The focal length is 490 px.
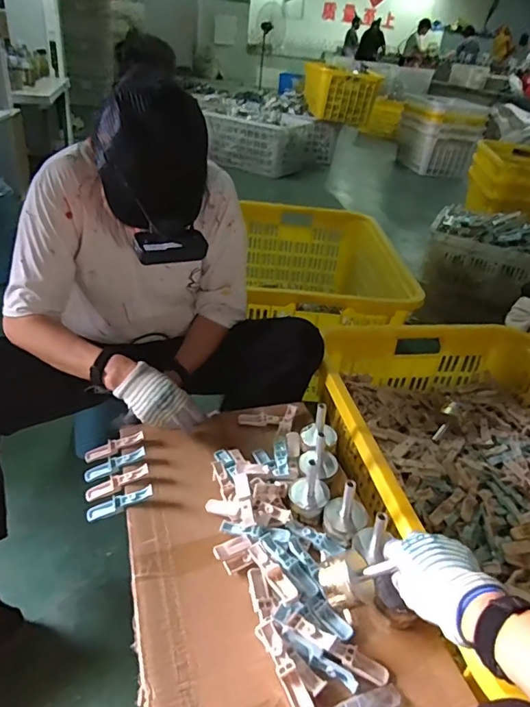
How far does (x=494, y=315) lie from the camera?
1771mm

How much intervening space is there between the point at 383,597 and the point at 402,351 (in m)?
0.68

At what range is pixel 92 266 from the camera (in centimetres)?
91.7

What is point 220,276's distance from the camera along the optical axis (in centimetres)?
100.3

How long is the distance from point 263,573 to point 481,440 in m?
0.69

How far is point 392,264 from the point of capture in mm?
1552

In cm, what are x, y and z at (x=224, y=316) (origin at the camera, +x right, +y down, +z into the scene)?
(-8.5, -7.7, 103.0)

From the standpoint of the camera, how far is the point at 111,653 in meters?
0.83

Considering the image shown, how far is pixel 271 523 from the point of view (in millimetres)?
697

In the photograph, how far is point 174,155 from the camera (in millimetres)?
687

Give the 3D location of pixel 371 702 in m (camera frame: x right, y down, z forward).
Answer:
(0.116, 0.380, 0.537)

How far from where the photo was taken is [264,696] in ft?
1.76

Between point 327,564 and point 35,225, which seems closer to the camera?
point 327,564

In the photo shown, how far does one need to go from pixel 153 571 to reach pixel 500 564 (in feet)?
2.03

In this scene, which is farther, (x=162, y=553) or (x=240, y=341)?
(x=240, y=341)

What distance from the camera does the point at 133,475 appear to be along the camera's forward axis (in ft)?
2.50

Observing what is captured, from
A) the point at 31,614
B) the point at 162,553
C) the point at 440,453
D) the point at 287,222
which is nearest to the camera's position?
the point at 162,553

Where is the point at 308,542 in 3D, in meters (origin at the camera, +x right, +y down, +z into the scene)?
(0.061, 0.266, 0.692)

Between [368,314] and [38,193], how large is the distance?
0.80 m

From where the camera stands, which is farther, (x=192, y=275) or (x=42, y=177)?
(x=192, y=275)

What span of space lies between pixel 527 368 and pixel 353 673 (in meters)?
0.87

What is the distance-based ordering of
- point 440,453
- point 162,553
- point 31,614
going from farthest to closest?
point 440,453 > point 31,614 > point 162,553

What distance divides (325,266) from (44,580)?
1495mm
